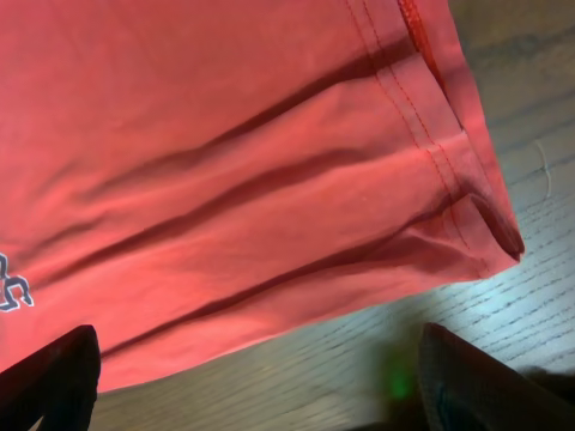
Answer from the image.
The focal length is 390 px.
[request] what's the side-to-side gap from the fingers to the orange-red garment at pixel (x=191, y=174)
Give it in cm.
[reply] 4.0 left
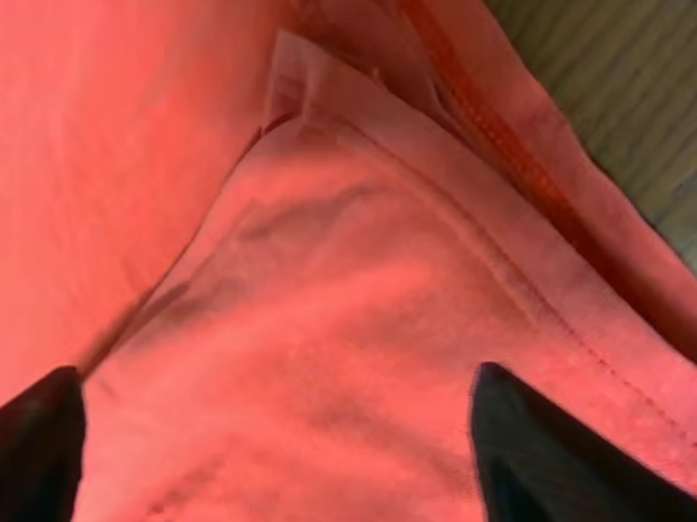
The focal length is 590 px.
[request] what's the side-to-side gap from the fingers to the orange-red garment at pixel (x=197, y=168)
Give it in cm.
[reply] 2.6 left
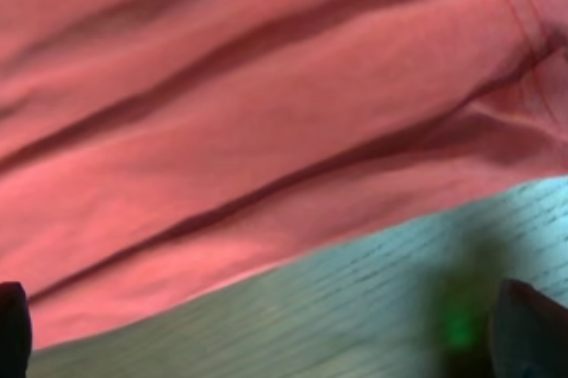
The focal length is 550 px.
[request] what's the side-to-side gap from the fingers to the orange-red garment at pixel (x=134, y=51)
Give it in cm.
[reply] 5.2 left
